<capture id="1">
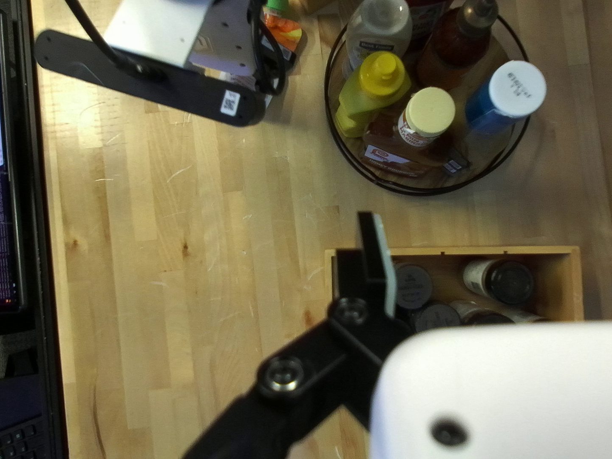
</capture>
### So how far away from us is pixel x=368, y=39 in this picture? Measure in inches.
Looks like 16.0 inches.

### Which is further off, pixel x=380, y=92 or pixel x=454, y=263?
The more distant is pixel x=454, y=263.

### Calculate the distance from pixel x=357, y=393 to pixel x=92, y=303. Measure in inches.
About 20.4 inches, straight-line.

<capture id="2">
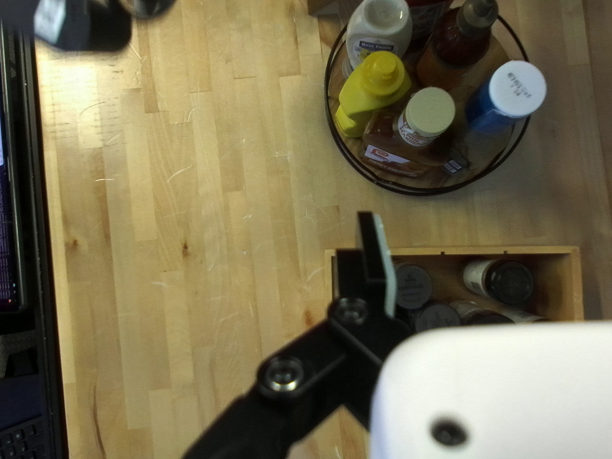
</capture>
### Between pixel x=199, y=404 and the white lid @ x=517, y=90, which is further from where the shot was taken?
Pixel x=199, y=404 is the more distant one.

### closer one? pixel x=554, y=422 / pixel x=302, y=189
Pixel x=554, y=422 is the nearer one.

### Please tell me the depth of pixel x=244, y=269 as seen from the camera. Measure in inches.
21.7 inches or so.

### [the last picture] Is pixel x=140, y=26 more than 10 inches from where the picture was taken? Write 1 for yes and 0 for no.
1

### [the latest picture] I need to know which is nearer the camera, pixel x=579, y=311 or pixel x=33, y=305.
Looks like pixel x=579, y=311.

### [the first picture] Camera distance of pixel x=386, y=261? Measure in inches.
That's 5.2 inches.

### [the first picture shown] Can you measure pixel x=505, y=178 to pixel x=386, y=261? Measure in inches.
It's about 18.7 inches.

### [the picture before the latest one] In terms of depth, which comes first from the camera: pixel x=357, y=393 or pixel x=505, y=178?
The nearer one is pixel x=357, y=393.

